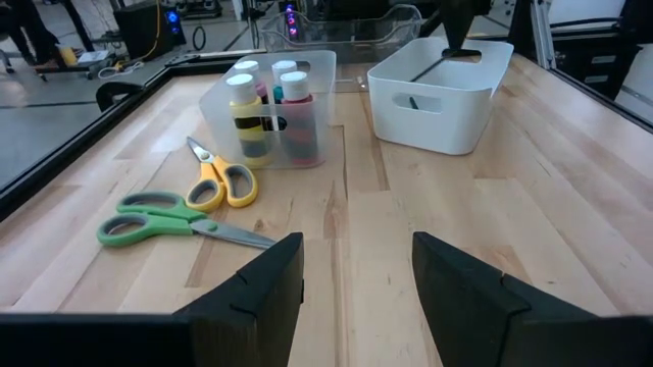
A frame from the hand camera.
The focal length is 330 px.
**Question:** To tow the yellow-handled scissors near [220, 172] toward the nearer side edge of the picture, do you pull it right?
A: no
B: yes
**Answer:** A

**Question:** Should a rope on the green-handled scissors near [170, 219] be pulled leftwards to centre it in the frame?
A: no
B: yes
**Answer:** A

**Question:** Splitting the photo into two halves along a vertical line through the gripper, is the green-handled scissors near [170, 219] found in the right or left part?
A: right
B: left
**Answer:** B

